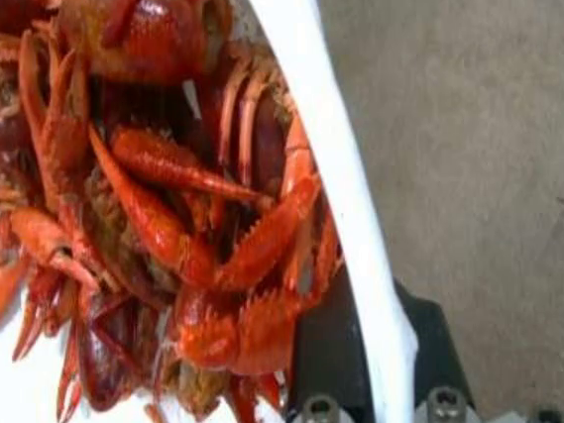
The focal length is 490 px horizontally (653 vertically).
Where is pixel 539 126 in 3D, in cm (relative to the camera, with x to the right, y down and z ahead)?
(35.3, -8.7, 63.4)

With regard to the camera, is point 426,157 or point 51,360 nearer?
point 51,360

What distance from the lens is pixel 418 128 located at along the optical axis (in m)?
0.699

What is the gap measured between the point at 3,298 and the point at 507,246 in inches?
25.06

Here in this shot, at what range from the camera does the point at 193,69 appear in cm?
15.4

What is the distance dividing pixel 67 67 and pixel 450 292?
64.8 centimetres

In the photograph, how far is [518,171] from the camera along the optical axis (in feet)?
2.130

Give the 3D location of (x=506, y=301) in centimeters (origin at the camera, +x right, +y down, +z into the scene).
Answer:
(32.9, 9.9, 67.3)

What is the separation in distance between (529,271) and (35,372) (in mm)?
640

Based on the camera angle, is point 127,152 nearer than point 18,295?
Yes

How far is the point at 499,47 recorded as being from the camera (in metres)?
0.646

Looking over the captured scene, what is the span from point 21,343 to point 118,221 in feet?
0.244

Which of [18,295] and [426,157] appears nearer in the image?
[18,295]

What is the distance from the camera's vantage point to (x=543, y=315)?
2.145 ft

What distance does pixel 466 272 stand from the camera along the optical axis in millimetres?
691

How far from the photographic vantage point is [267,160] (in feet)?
0.506

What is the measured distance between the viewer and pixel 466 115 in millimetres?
671

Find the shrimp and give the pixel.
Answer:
(132, 184)
